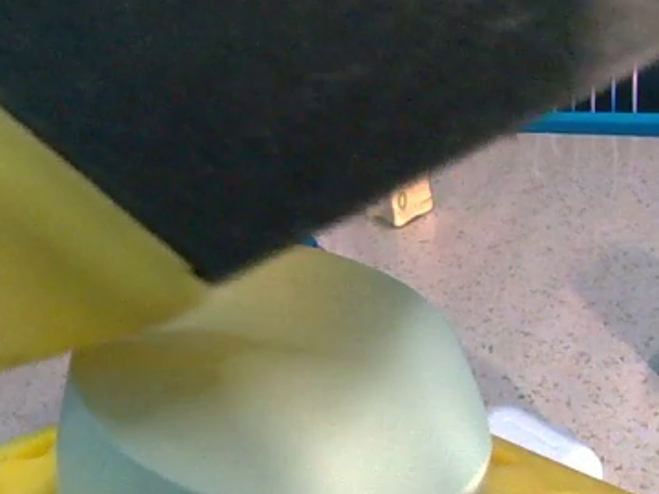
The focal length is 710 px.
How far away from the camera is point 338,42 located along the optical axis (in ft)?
0.118

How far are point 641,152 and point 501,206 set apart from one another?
0.138 metres

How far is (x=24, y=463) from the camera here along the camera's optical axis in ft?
0.233

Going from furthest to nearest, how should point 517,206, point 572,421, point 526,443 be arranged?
1. point 517,206
2. point 572,421
3. point 526,443

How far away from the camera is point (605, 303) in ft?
1.426

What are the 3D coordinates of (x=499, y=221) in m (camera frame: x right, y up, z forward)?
(0.124, 0.020, 0.540)

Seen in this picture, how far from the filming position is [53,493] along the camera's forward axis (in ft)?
0.215

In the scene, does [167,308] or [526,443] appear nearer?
[167,308]

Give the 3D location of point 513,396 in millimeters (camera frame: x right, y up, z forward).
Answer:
(93, -76, 380)

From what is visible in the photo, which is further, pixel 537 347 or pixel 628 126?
pixel 628 126

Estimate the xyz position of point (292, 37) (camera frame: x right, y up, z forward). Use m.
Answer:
(-0.002, 0.011, 0.036)

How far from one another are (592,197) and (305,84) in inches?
21.64

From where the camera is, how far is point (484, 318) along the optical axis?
0.442 metres

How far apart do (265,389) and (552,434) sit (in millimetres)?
292

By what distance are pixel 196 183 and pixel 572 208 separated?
537 mm

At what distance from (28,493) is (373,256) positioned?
466 mm

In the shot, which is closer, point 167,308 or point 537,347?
point 167,308

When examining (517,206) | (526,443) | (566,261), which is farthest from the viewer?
(517,206)

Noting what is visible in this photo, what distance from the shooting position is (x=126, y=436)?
56 mm

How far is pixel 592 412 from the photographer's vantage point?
36.2 cm

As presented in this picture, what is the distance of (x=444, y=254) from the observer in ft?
1.684

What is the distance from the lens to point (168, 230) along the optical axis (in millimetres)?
38

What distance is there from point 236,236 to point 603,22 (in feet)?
0.071
